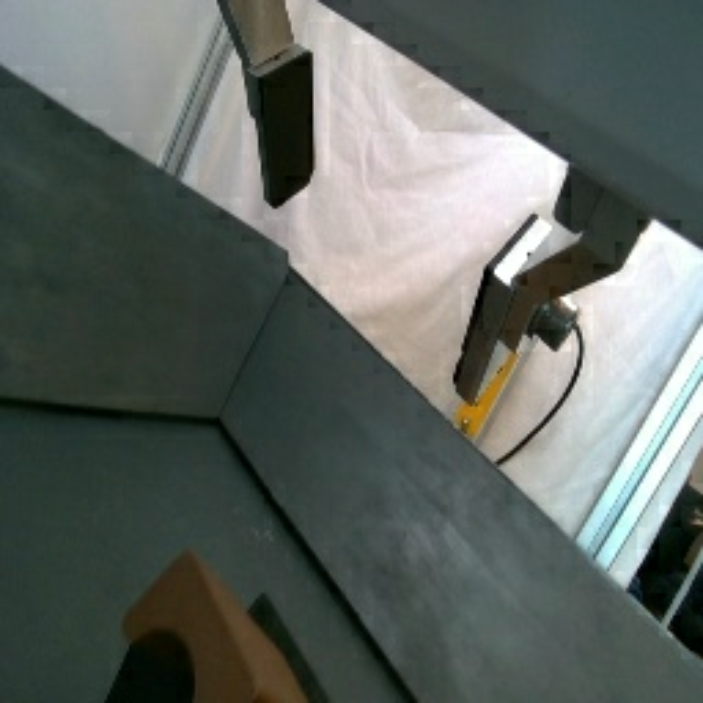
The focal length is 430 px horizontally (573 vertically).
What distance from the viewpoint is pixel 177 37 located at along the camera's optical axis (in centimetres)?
89.1

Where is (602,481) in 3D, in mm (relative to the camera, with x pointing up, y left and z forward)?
(-113, -306, 503)

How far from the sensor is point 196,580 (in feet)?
0.50

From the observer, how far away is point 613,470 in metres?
0.49

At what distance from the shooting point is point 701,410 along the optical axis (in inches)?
17.99

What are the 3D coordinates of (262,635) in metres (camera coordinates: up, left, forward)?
(-0.107, 0.041, 0.217)

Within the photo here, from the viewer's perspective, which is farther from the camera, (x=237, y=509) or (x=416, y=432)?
(x=416, y=432)

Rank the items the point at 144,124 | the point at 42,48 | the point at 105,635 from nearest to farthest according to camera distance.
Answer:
the point at 105,635
the point at 42,48
the point at 144,124

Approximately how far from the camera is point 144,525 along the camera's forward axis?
0.33m

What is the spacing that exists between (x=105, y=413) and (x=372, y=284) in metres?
0.40

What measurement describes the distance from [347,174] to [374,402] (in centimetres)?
35.2

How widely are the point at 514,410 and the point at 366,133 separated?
423mm

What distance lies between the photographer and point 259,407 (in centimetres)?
51.5

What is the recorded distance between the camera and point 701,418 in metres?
0.46

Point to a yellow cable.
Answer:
(484,410)

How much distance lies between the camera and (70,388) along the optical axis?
36.6 centimetres

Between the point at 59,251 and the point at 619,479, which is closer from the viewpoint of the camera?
the point at 59,251

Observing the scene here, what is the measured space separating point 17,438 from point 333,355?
33.9 cm
